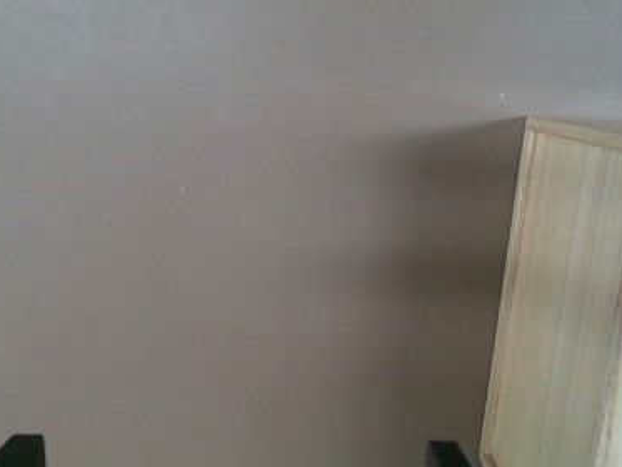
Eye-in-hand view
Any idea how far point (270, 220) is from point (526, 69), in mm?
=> They're about 266 millimetres apart.
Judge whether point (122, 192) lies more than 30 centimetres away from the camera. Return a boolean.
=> True
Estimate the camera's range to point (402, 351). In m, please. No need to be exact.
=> Around 0.64 metres.
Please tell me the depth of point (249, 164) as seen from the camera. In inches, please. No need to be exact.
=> 23 inches, roughly.
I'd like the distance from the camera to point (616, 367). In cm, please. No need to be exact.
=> The camera is 42 centimetres from point (616, 367).
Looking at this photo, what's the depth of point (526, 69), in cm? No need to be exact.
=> I'd estimate 58 centimetres.
